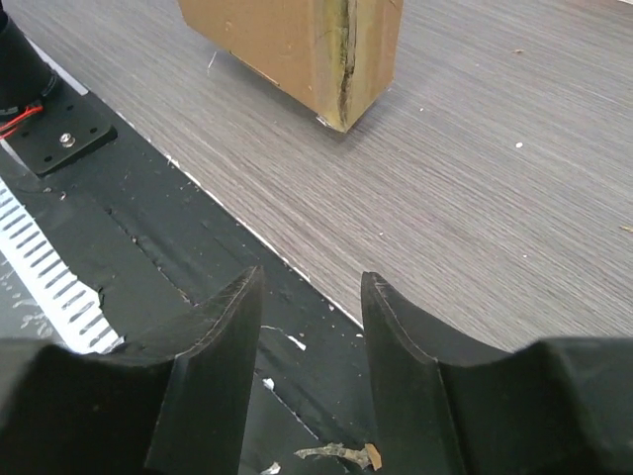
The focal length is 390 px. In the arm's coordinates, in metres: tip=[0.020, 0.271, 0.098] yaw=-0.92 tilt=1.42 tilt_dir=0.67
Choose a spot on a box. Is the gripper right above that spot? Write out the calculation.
Box: pixel (326, 51)
Spot straight below the gripper: (325, 346)
Error right in the picture ~ 0.007 m
Error up in the picture ~ 0.149 m
Picture right, in the arm's axes = (cos(yaw), sin(yaw)) = (cos(-0.92), sin(-0.92)) = (0.606, -0.796)
Picture up, in the arm's axes = (-sin(yaw), cos(yaw)) = (0.796, 0.606)
Move = error right * picture right + error up * picture up = 0.007 * (0.606, -0.796) + 0.149 * (0.796, 0.606) = (0.123, 0.085) m
Goal = tip + move = (0.020, 0.271) + (0.123, 0.085) = (0.143, 0.356) m
Length of the move = sqrt(0.123**2 + 0.085**2) = 0.150 m
Lined up (within 0.02 m)? 0.150 >= 0.02, so no
